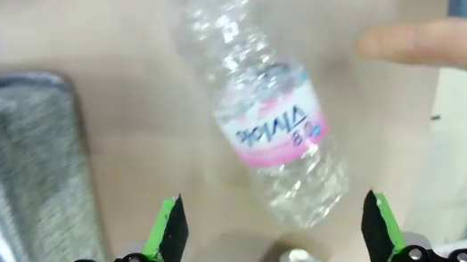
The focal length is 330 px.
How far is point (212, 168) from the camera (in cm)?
20.5
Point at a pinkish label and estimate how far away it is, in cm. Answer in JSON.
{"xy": [276, 133], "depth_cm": 14.2}
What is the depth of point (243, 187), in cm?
21.1
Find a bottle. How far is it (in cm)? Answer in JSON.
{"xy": [268, 113], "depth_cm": 14.0}
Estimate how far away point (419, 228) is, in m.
1.311
